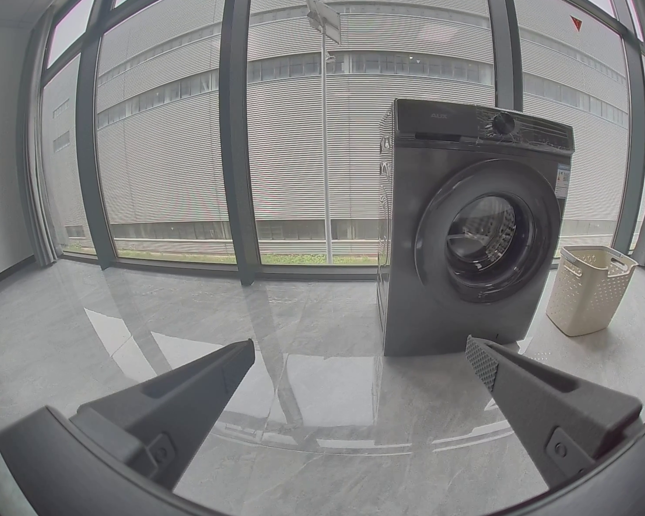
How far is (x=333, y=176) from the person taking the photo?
1.146 m

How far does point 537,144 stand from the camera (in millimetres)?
391

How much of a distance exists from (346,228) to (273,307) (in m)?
0.571

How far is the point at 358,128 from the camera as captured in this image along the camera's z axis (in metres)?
1.020

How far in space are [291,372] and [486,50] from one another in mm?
1789

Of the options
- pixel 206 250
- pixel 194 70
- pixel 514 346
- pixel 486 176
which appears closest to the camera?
pixel 486 176

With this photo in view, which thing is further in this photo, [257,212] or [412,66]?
[257,212]

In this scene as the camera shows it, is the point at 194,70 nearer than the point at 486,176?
No

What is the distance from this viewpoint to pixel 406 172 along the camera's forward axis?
19.62 inches

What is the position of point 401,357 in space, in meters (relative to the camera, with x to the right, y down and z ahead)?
(0.275, 0.367, 0.765)

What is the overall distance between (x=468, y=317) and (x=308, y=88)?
124.7cm

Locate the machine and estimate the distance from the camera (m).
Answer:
(472, 228), 0.590 m

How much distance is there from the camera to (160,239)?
1502mm

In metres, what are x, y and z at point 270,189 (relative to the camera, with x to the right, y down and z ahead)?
(-0.299, -0.375, 1.228)

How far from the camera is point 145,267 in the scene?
1530mm

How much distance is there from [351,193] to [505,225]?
77.5cm

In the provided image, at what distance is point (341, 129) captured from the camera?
40.77 inches

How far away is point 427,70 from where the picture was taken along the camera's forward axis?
83.0cm
